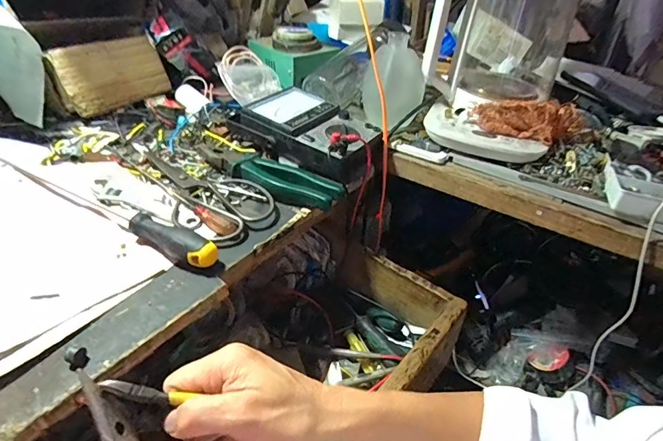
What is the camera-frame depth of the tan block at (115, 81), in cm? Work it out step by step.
Edge pixels: (51, 95), (165, 70)
Actual span across the view: about 16.3 cm
Span in pixels = sqrt((165 - 51)^2 + (95 - 70)^2) = 117 px
Focal length: about 430 px
Distance from the camera = focal length * actual span / span in pixels = 430 * 16.3 / 117 = 59.9 cm
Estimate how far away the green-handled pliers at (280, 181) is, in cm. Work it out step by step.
Edge pixels: (198, 148), (343, 196)
Actual span across the view: about 18.9 cm
Span in pixels = sqrt((343 - 198)^2 + (196 - 148)^2) = 153 px
Distance from the camera = focal length * actual span / span in pixels = 430 * 18.9 / 153 = 53.1 cm
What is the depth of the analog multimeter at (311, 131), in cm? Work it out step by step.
Edge pixels: (250, 103), (375, 162)
Actual span across the view: about 18.7 cm
Span in pixels = sqrt((375 - 250)^2 + (162 - 103)^2) = 138 px
Distance from the camera = focal length * actual span / span in pixels = 430 * 18.7 / 138 = 58.3 cm
